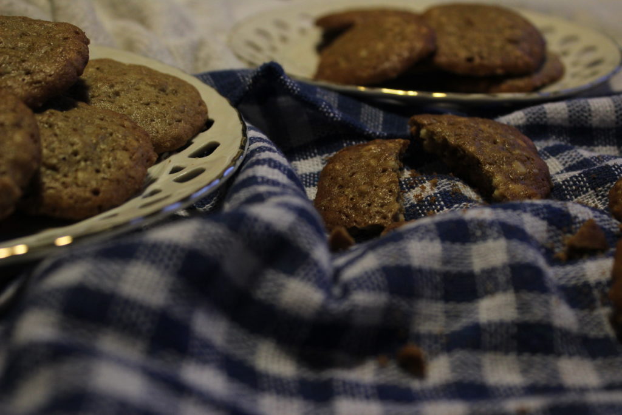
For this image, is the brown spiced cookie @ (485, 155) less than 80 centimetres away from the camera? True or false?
true
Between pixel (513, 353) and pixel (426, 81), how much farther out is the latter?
about 19.9 centimetres
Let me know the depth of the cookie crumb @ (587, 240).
about 30.1 centimetres
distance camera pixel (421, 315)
about 28.0 centimetres
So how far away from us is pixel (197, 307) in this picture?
about 26.3 centimetres
